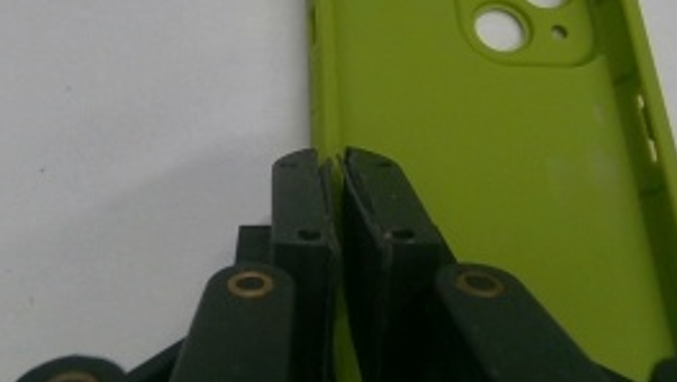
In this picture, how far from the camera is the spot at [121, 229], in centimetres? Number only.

11.0

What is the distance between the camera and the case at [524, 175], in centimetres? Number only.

11.4

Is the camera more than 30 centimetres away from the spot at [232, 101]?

No.

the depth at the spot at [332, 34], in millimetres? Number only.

112

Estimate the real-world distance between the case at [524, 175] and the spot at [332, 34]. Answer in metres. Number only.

0.047

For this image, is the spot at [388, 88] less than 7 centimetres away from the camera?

No.

